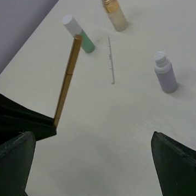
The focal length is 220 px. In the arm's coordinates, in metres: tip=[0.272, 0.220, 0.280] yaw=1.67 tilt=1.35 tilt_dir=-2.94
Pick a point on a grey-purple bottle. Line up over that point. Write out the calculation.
Grey-purple bottle: at (165, 74)
Where the gripper would land: (165, 184)
Offset right in the picture ≈ 0.038 m
Offset up in the picture ≈ 0.173 m
Picture right, in the arm's axes = (cos(yaw), sin(yaw)) = (cos(1.67), sin(1.67)) = (-0.099, 0.995)
Picture up, in the arm's axes = (-sin(yaw), cos(yaw)) = (-0.995, -0.099)
Move = offset right × picture right + offset up × picture up = 0.038 × (-0.099, 0.995) + 0.173 × (-0.995, -0.099) = (-0.176, 0.021) m
Goal = tip + move = (0.272, 0.220) + (-0.176, 0.021) = (0.096, 0.241) m
Distance to move = √((-0.176)² + 0.021²) = 0.177 m
Lined up already (within 0.02 m)? 0.177 ≥ 0.02, so no
